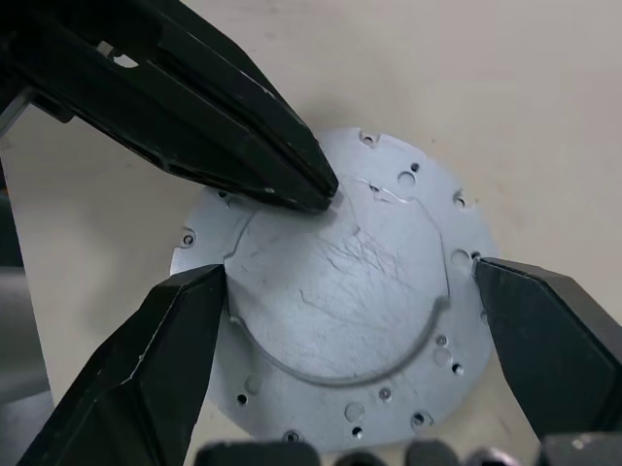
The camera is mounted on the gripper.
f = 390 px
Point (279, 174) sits 9.1 cm from the camera.
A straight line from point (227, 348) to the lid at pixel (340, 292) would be 3.2 cm long.
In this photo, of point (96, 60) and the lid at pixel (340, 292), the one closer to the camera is point (96, 60).
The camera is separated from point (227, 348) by 9.6 cm.
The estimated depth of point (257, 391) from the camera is 9.5 cm.
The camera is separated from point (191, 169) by 8.4 cm.
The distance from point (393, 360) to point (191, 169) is 6.6 cm.
